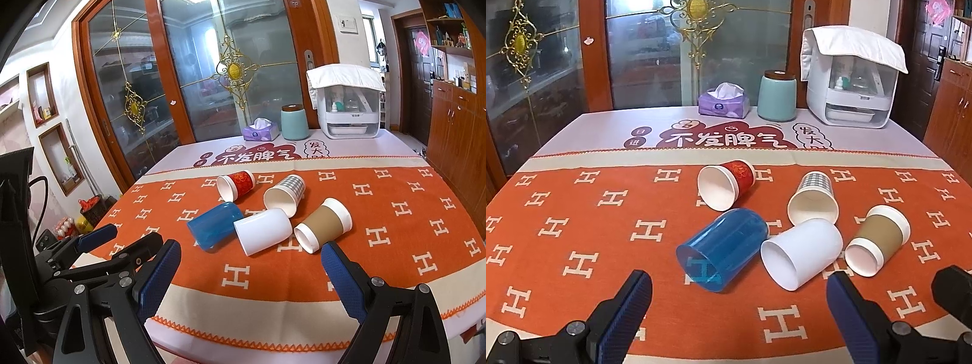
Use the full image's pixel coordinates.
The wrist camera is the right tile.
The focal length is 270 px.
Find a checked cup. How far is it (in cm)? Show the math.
Location: (813, 198)
Opposite edges: (789, 199), (834, 197)
Size in pixels = sqrt((834 - 789)^2 + (199 - 197)^2) = 45 px
Physical size: about 6.4 cm
Distance = focal length * physical size / size in pixels = 270 * 6.4 / 45 = 38.4 cm
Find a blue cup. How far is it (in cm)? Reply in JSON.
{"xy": [723, 255], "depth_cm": 29.0}
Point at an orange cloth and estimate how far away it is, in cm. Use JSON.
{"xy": [541, 238], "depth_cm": 35.1}
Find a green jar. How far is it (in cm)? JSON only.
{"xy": [777, 97], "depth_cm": 72.1}
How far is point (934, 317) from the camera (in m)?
0.267
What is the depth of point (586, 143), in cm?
62.2
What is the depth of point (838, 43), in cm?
60.4
